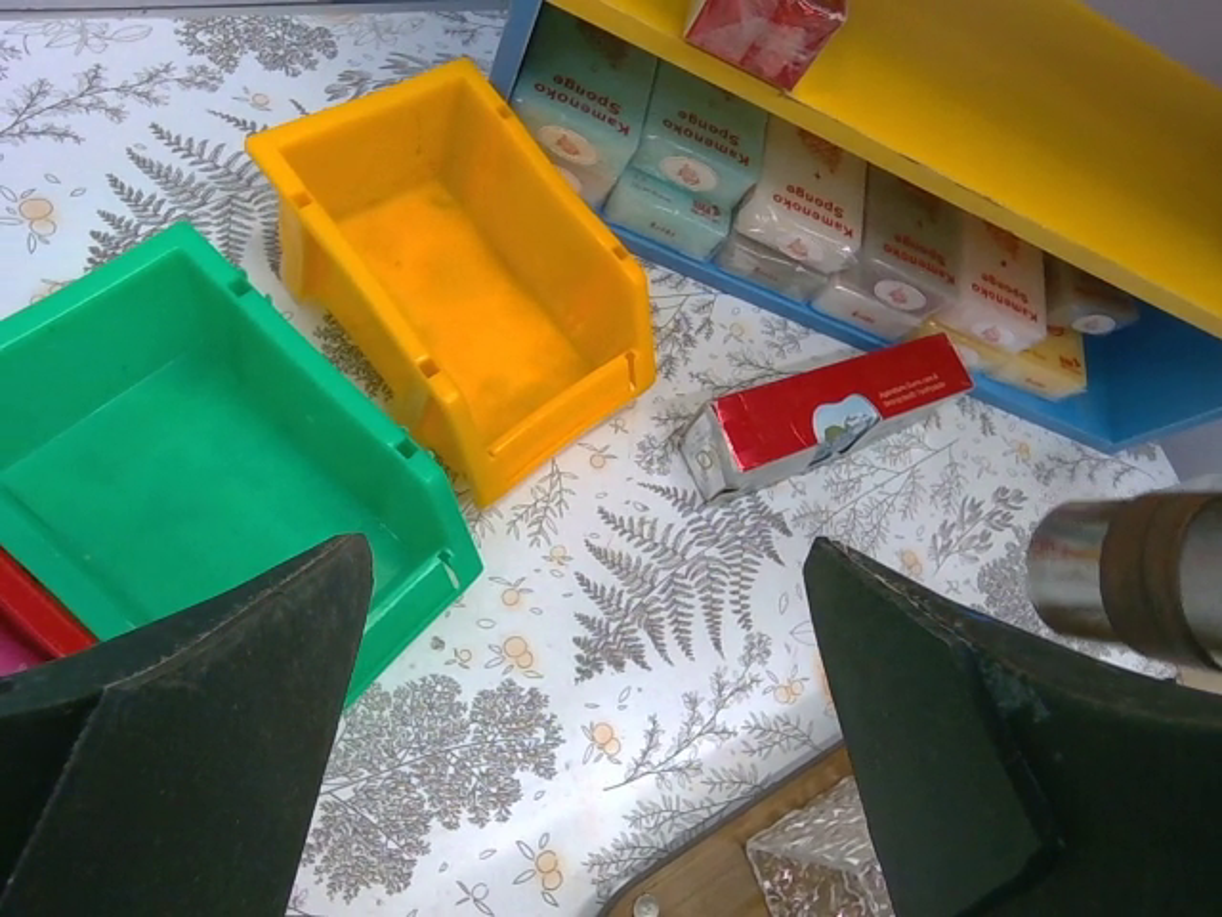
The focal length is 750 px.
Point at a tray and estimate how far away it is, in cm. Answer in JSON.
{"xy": [489, 297], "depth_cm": 41.0}
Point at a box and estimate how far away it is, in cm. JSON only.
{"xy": [753, 438], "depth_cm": 39.0}
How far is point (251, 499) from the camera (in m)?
0.334
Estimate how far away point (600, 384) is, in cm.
37.0
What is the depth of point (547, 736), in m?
0.352
